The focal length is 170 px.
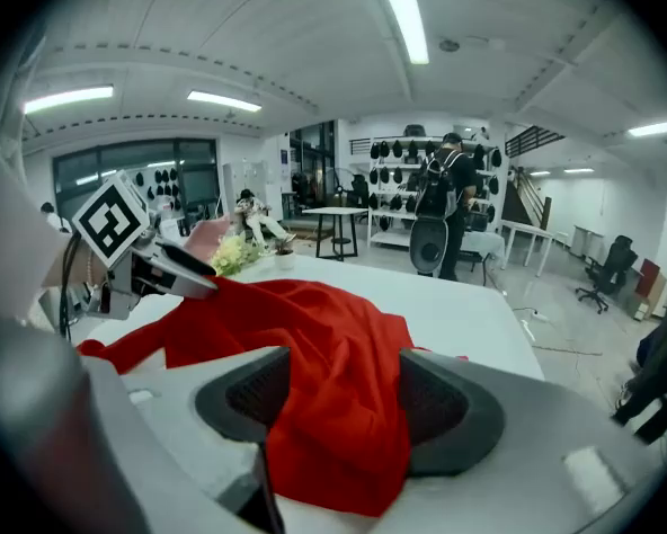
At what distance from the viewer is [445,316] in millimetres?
265

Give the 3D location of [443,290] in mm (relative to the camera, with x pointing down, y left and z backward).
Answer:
(52, -245, -338)

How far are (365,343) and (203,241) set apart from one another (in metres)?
1.550

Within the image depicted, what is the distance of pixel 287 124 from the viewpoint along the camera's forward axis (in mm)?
3329

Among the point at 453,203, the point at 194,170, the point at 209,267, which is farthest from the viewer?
the point at 194,170

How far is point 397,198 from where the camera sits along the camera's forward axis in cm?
245.8

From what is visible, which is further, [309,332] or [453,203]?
[453,203]

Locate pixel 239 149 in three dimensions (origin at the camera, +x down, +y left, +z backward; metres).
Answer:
(-2.940, 2.384, -3.485)

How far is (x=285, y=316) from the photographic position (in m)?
0.219

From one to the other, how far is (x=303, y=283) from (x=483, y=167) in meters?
3.104

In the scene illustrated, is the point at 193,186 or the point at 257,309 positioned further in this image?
the point at 193,186

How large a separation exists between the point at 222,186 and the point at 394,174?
3.832 meters

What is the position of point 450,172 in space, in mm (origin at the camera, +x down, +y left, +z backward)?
(-705, -862, -1015)

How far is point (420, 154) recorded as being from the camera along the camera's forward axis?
2.234m

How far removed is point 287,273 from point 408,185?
2.727m

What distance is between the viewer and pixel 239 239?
18.25 inches

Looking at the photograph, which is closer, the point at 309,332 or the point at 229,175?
the point at 309,332

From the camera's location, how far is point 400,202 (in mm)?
2491

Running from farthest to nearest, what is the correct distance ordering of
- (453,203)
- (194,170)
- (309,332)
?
1. (194,170)
2. (453,203)
3. (309,332)

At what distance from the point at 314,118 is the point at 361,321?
14.366 ft

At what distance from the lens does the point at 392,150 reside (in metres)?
2.264

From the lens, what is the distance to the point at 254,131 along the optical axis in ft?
11.571

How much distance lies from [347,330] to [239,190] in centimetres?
434.4
